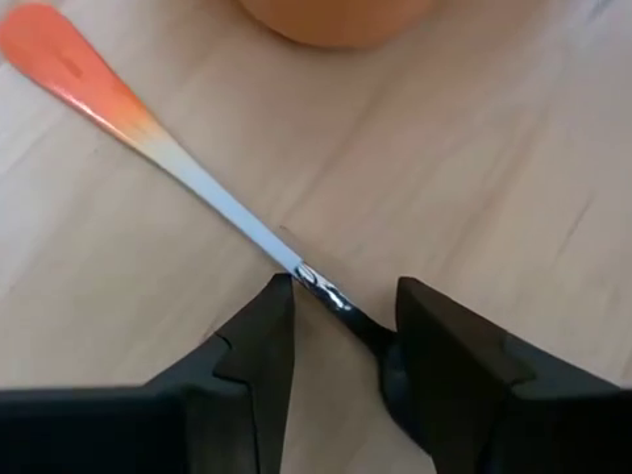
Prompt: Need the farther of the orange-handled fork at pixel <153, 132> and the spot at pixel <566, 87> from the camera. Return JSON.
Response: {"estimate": "spot at pixel <566, 87>"}

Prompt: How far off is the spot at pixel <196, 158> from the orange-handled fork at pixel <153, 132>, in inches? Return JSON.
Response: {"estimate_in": 0.5}

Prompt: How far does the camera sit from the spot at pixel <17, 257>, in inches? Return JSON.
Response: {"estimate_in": 3.7}

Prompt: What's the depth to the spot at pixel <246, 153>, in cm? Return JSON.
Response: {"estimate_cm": 10.3}

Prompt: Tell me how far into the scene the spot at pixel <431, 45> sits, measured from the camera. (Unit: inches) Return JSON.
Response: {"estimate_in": 4.4}

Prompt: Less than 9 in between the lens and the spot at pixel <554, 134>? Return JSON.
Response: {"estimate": true}

